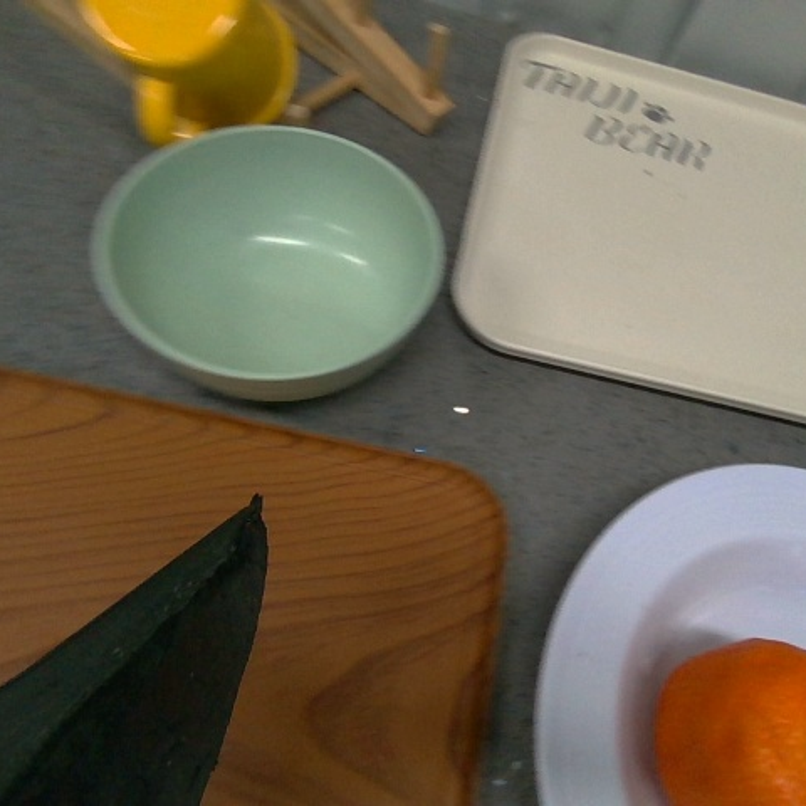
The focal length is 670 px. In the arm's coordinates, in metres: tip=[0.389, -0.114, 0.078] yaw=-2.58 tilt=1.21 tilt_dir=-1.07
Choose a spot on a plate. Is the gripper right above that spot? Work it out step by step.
Plate: at (699, 556)
Going straight down, the gripper lands at: (415, 768)
Offset right in the image ~ 0.110 m
Offset up in the image ~ 0.079 m
Image right, in the arm's axes = (cos(yaw), sin(yaw)) = (cos(-2.58), sin(-2.58)) = (-0.846, -0.533)
Image up, in the arm's axes = (-sin(yaw), cos(yaw)) = (0.533, -0.846)
Move = offset right * image right + offset up * image up = 0.110 * (-0.846, -0.533) + 0.079 * (0.533, -0.846) = (-0.051, -0.125) m
Target = tip + move = (0.389, -0.114) + (-0.051, -0.125) = (0.338, -0.239) m
Length of the move = sqrt((-0.051)**2 + (-0.125)**2) = 0.135 m
Lined up (within 0.02 m)? 0.135 >= 0.02, so no
